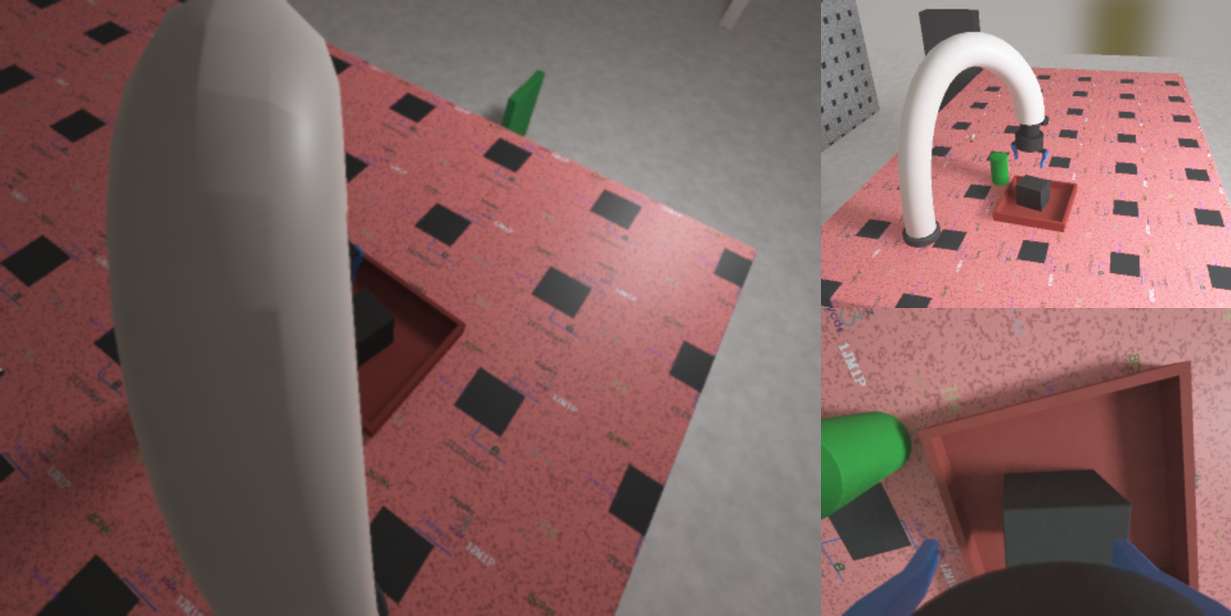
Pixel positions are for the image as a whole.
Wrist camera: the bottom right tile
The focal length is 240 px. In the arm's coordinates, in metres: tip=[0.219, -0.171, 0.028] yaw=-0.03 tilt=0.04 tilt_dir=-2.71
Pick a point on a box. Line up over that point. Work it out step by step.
Box: pixel (1062, 517)
Where the gripper would land: (1017, 472)
Error right in the image ≈ 0.024 m
Error up in the image ≈ -0.005 m
Image right, in the arm's axes = (cos(yaw), sin(yaw)) = (cos(-0.03), sin(-0.03)) = (1.000, -0.030)
Image up, in the arm's axes = (-sin(yaw), cos(yaw)) = (0.030, 1.000)
Move = error right × image right + error up × image up = 0.024 × (1.000, -0.030) + (-0.005) × (0.030, 1.000) = (0.024, -0.006) m
Goal = tip + move = (0.219, -0.171) + (0.024, -0.006) = (0.243, -0.177) m
Distance to move = √(0.024² + (-0.006)²) = 0.025 m
Lined up to begin with (within 0.02 m)? 0.025 ≥ 0.02, so no
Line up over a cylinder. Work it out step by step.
Cylinder: pixel (822, 462)
Where the gripper would land: (1017, 472)
Error right in the image ≈ -0.097 m
Error up in the image ≈ 0.031 m
Image right, in the arm's axes = (cos(yaw), sin(yaw)) = (cos(-0.03), sin(-0.03)) = (1.000, -0.030)
Image up, in the arm's axes = (-sin(yaw), cos(yaw)) = (0.030, 1.000)
Move = error right × image right + error up × image up = -0.097 × (1.000, -0.030) + 0.031 × (0.030, 1.000) = (-0.096, 0.034) m
Goal = tip + move = (0.219, -0.171) + (-0.096, 0.034) = (0.123, -0.137) m
Distance to move = √((-0.096)² + 0.034²) = 0.102 m
Lined up to begin with (within 0.02 m)? 0.102 ≥ 0.02, so no
